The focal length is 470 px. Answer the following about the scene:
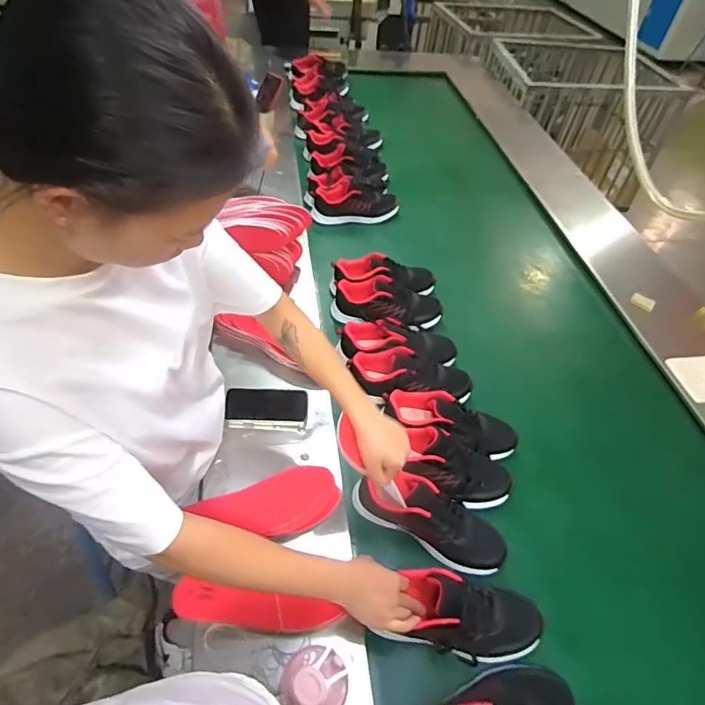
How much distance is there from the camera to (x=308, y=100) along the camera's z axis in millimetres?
1810

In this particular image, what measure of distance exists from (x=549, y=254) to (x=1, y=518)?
1.810m

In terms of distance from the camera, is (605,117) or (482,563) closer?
(482,563)

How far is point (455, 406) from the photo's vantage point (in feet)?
2.986

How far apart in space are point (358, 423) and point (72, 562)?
113.6cm

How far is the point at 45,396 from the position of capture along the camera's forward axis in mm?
454

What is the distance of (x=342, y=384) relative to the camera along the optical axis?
2.438ft

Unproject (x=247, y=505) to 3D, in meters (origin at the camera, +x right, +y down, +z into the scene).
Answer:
(-0.171, 0.247, 0.770)

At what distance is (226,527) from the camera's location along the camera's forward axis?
57.1 cm

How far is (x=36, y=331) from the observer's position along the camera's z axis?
44.3cm

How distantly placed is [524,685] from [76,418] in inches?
25.70

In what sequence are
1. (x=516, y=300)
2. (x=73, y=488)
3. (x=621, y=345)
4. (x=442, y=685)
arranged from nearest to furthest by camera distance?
(x=73, y=488) < (x=442, y=685) < (x=621, y=345) < (x=516, y=300)

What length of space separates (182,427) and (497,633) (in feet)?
1.766

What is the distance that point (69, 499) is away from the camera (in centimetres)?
47.0

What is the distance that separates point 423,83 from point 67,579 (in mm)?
2308

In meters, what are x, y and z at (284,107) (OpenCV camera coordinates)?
(-0.271, -0.972, 1.872)

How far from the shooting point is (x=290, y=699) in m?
0.479

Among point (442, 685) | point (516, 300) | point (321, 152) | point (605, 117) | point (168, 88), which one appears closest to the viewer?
point (168, 88)

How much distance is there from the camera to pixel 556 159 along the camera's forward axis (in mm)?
1827

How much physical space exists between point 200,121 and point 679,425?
1.149 m

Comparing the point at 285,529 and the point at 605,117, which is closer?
the point at 285,529

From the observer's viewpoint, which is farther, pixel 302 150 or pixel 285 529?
pixel 302 150

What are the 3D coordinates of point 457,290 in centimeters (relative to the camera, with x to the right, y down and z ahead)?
(30.2, -18.0, 136.9)
